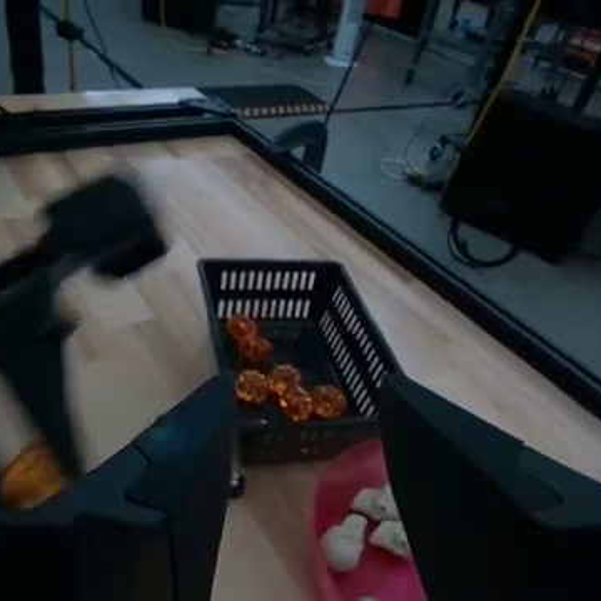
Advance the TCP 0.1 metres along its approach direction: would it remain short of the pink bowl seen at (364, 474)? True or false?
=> True.
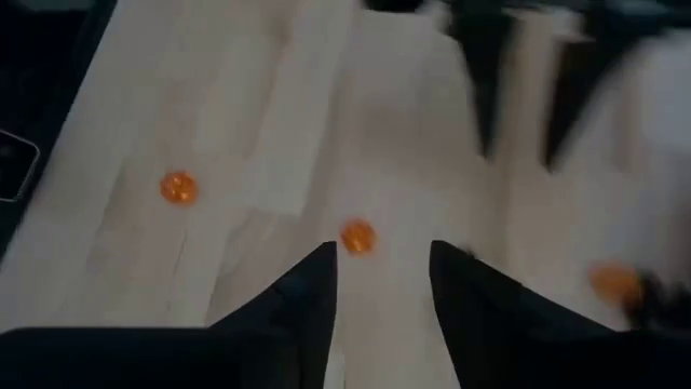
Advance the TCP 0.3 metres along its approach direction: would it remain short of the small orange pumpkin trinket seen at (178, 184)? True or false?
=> False.
